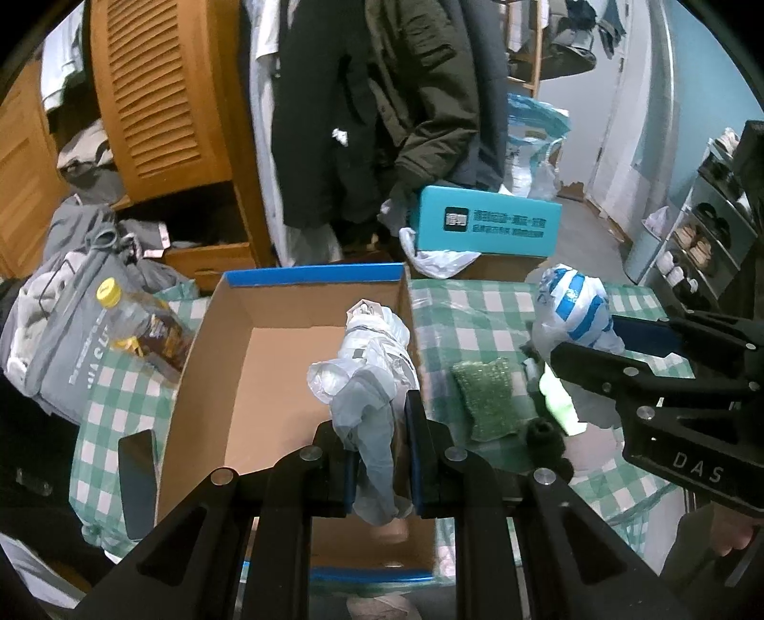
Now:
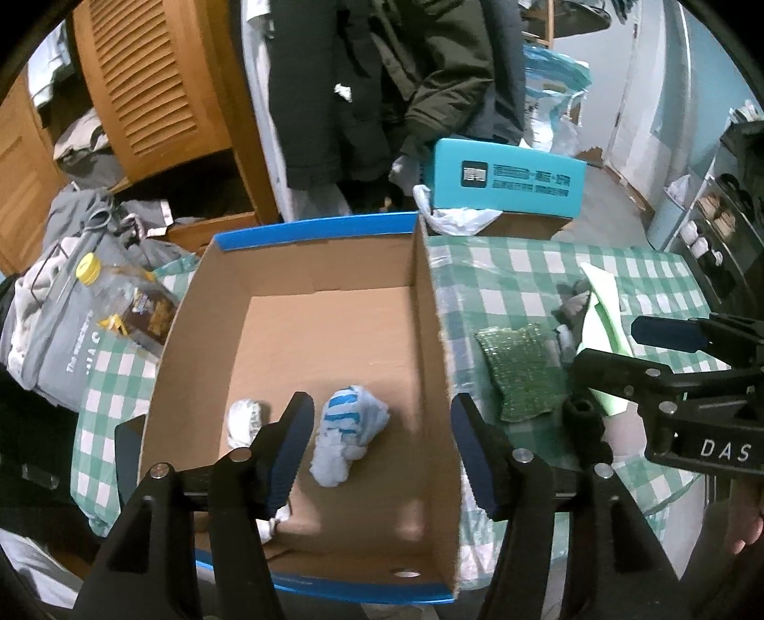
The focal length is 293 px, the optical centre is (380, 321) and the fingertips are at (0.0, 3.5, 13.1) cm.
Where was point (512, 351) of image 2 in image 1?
[482, 382]
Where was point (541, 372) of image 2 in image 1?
[507, 400]
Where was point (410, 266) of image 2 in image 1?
[395, 309]
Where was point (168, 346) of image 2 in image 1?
[186, 370]
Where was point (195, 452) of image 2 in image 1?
[205, 463]
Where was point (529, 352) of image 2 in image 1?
[497, 382]
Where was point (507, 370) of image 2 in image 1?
[477, 398]
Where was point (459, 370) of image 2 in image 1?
[435, 398]
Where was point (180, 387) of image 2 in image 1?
[194, 406]
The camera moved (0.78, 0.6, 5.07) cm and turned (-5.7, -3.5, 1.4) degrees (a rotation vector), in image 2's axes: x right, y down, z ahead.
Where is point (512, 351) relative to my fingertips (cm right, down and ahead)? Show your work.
In image 1: (482, 382)
Lens distortion: too large to triangulate
Estimated depth ≈ 28.5 cm
Right of the camera ≈ 13.9 cm
Down from the camera ≈ 3.2 cm
Offset = (right, down, depth) − fingertips = (13.9, 3.2, 28.5) − (0.0, 3.5, 13.1) = (13.9, -0.3, 15.4) cm
Between the fingers? no
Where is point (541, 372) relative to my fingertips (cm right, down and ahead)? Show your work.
In image 1: (507, 400)
Lens distortion: too large to triangulate
Estimated depth ≈ 27.2 cm
Right of the camera ≈ 17.0 cm
Down from the camera ≈ 5.4 cm
Offset = (right, down, depth) − fingertips = (17.0, 5.4, 27.2) − (0.0, 3.5, 13.1) = (17.0, 1.9, 14.1) cm
Between the fingers? no
